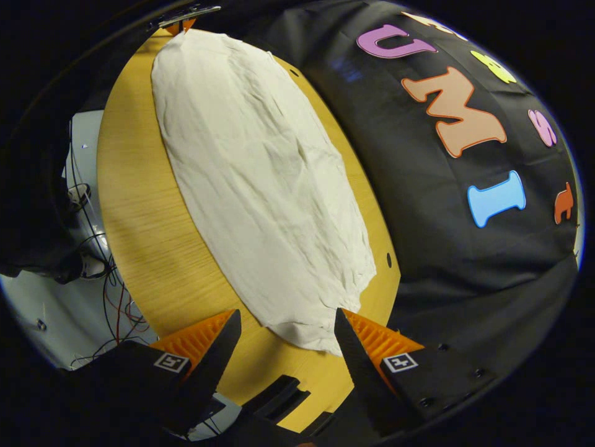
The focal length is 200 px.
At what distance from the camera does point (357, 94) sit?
618 millimetres

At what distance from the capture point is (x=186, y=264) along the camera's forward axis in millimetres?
125

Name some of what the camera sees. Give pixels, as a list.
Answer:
- cream trousers (264,186)

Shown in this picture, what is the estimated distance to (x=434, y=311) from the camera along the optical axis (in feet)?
2.315

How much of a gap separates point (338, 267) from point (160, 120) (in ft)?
0.974

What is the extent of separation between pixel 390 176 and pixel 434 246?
36.8 cm

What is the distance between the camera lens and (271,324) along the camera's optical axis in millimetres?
163

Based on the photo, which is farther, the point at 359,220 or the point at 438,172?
the point at 438,172

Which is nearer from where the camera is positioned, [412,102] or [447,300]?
[412,102]

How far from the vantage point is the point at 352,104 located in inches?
25.80

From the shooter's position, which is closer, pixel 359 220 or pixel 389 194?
pixel 359 220

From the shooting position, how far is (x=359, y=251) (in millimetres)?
376

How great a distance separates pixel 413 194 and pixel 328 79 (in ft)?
2.157

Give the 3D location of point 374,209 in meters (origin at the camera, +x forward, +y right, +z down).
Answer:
(0.670, 0.276, -0.057)

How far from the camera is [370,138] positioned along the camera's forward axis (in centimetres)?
66.6

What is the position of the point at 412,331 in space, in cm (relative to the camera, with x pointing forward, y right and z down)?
(68.3, 54.5, 56.1)

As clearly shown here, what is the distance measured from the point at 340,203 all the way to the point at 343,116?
584 mm

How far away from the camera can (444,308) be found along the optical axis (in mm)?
681
